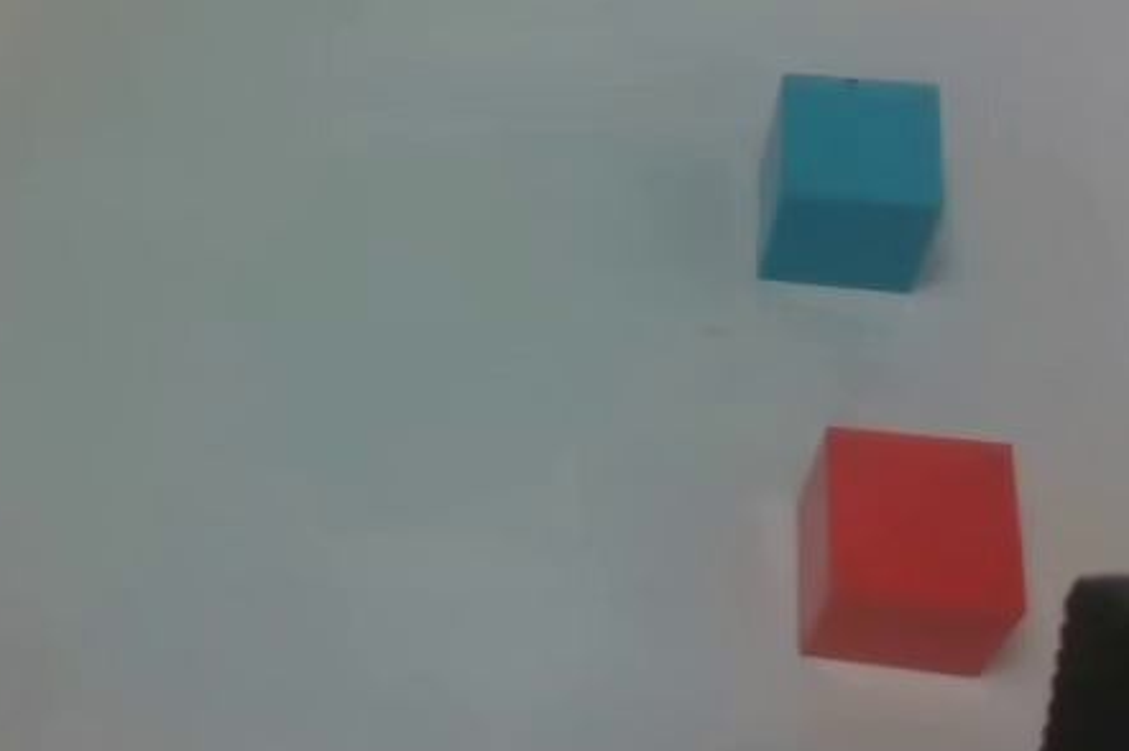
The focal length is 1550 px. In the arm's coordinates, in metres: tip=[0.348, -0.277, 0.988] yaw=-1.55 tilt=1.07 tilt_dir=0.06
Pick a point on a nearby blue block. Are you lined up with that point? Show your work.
Nearby blue block: at (854, 180)
Spot straight below the gripper: below the image
Offset right in the image ≈ 0.116 m
Offset up in the image ≈ 0.213 m
Image right, in the arm's axes = (cos(yaw), sin(yaw)) = (cos(-1.55), sin(-1.55)) = (0.021, -1.000)
Image up, in the arm's axes = (-sin(yaw), cos(yaw)) = (1.000, 0.021)
Move = offset right · image right + offset up · image up = 0.116 · (0.021, -1.000) + 0.213 · (1.000, 0.021) = (0.215, -0.112) m
New position = tip + move = (0.348, -0.277) + (0.215, -0.112) = (0.563, -0.389) m
Distance to move = √(0.215² + (-0.112)²) = 0.242 m
Lined up (within 0.02 m)? 0.242 ≥ 0.02, so no
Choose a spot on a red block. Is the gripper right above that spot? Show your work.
Red block: at (910, 545)
Spot straight below the gripper: below the image
Offset right in the image ≈ 0.107 m
Offset up in the image ≈ 0.112 m
Image right, in the arm's axes = (cos(yaw), sin(yaw)) = (cos(-1.55), sin(-1.55)) = (0.021, -1.000)
Image up, in the arm's axes = (-sin(yaw), cos(yaw)) = (1.000, 0.021)
Move = offset right · image right + offset up · image up = 0.107 · (0.021, -1.000) + 0.112 · (1.000, 0.021) = (0.114, -0.105) m
New position = tip + move = (0.348, -0.277) + (0.114, -0.105) = (0.462, -0.382) m
Distance to move = √(0.114² + (-0.105)²) = 0.155 m
Lined up (within 0.02 m)? 0.155 ≥ 0.02, so no
